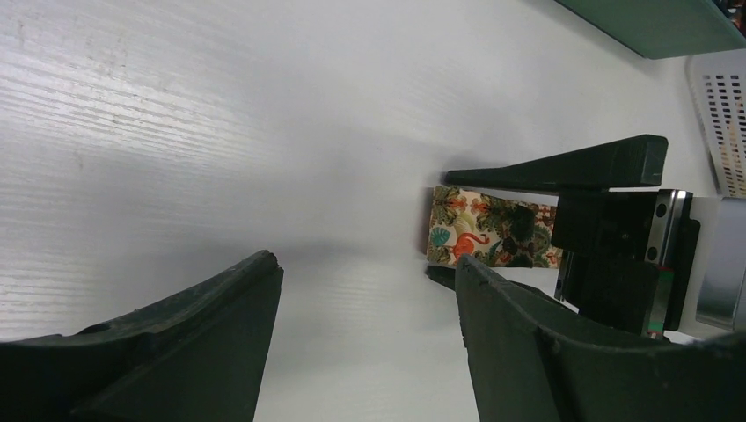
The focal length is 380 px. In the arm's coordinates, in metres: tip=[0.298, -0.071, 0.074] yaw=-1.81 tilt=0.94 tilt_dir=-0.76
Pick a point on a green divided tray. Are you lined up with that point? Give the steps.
Green divided tray: at (667, 28)
Going straight down, the gripper lands at: (300, 234)
Offset right in the picture ~ 0.311 m
Offset up in the picture ~ 0.155 m
Picture right, in the arm's axes = (cos(yaw), sin(yaw)) = (cos(-1.81), sin(-1.81)) = (-0.237, -0.972)
Picture up, in the arm's axes = (-sin(yaw), cos(yaw)) = (0.972, -0.237)
Move = offset right * picture right + offset up * picture up = 0.311 * (-0.237, -0.972) + 0.155 * (0.972, -0.237) = (0.077, -0.339) m
Goal = tip + move = (0.298, -0.071) + (0.077, -0.339) = (0.375, -0.410) m
Length of the move = sqrt(0.077**2 + (-0.339)**2) = 0.348 m
Lined up (within 0.02 m)? 0.348 >= 0.02, so no
